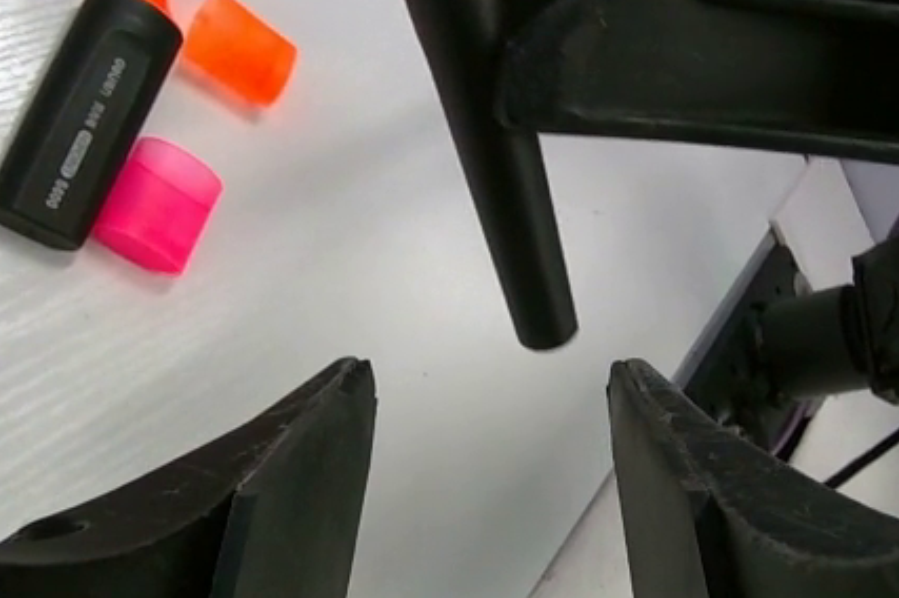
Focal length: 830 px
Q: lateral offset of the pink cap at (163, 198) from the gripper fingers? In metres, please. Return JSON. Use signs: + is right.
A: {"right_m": -0.091}
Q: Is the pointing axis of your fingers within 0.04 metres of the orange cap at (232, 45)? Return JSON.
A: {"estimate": false}
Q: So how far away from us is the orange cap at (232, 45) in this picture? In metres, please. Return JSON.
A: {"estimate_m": 0.254}
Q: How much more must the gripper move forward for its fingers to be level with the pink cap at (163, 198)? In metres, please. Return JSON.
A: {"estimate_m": 0.077}
